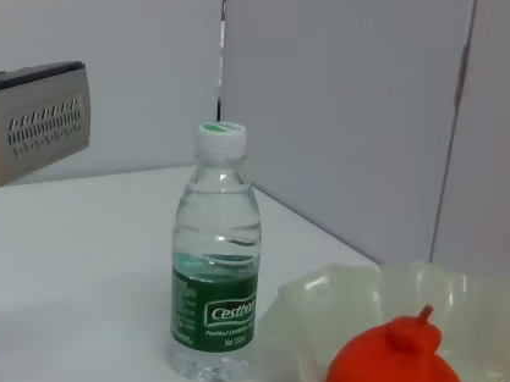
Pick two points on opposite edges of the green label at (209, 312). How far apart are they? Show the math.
Physical span ~ 5.5 cm
Edges: (172, 310), (254, 315)
Span in pixels = sqrt((254 - 172)**2 + (315 - 310)**2) = 82 px
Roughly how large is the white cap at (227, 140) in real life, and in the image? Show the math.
Physical span ~ 3.0 cm
Edges: (198, 140), (246, 140)
Span in pixels = 246 - 198 = 48 px
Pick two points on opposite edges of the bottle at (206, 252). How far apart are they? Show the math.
Physical span ~ 5.7 cm
Edges: (172, 251), (259, 254)
Span in pixels = sqrt((259 - 172)**2 + (254 - 251)**2) = 87 px
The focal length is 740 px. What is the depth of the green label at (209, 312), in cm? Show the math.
Depth = focal length * physical span / span in pixels = 740 * 5.5 / 82 = 49.6 cm
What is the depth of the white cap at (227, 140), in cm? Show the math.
Depth = focal length * physical span / span in pixels = 740 * 3.0 / 48 = 46.2 cm
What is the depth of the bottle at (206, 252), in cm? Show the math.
Depth = focal length * physical span / span in pixels = 740 * 5.7 / 87 = 48.5 cm
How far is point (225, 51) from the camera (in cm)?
91.8
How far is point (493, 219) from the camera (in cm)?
56.9
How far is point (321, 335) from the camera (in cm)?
54.0
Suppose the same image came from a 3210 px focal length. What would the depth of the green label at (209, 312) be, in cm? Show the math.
Depth = focal length * physical span / span in pixels = 3210 * 5.5 / 82 = 215.3 cm
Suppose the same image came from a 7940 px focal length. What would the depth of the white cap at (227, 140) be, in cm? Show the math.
Depth = focal length * physical span / span in pixels = 7940 * 3.0 / 48 = 496.2 cm
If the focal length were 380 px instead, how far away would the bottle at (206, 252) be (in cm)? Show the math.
Depth = focal length * physical span / span in pixels = 380 * 5.7 / 87 = 24.9 cm
